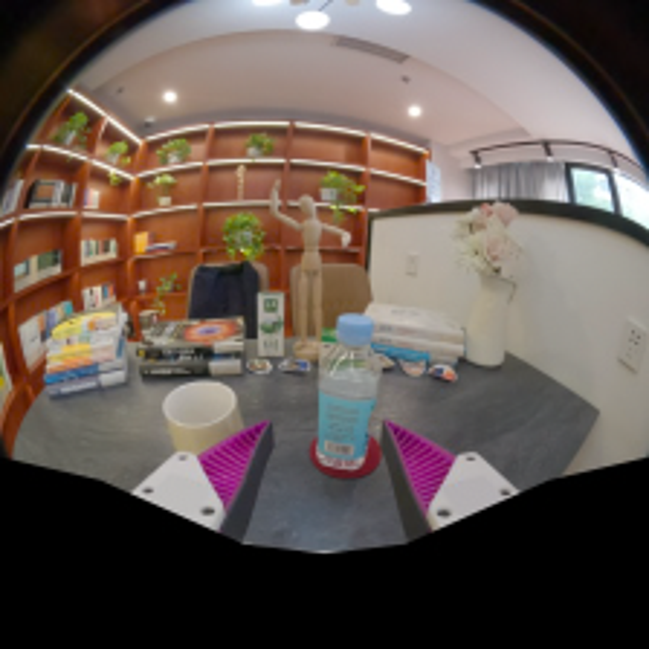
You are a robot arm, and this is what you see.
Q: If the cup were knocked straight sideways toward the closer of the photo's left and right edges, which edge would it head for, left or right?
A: left
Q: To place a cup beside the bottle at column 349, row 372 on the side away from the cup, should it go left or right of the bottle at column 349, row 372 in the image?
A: right
